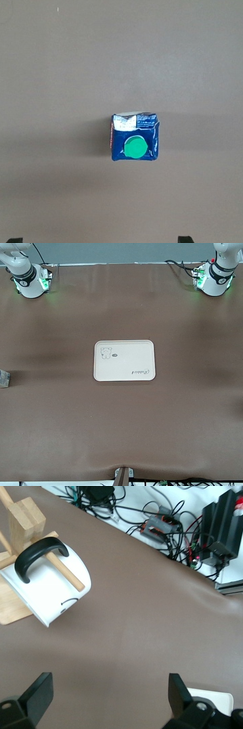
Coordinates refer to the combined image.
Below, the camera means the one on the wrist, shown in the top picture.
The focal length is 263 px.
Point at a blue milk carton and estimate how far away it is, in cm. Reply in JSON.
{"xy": [133, 137], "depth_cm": 38.0}
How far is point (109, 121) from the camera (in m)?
0.574
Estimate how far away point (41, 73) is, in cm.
55.6
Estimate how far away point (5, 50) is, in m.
0.547
